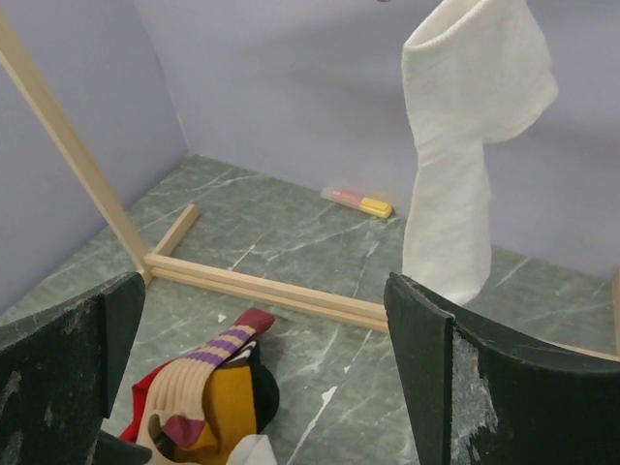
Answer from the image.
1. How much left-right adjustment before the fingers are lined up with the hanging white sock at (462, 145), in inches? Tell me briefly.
Best guess: 4.4 inches to the right.
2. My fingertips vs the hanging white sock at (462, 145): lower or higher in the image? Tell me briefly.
The fingertips are lower in the image.
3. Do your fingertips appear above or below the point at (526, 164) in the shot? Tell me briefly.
The fingertips appear below the point at (526, 164) in the shot.
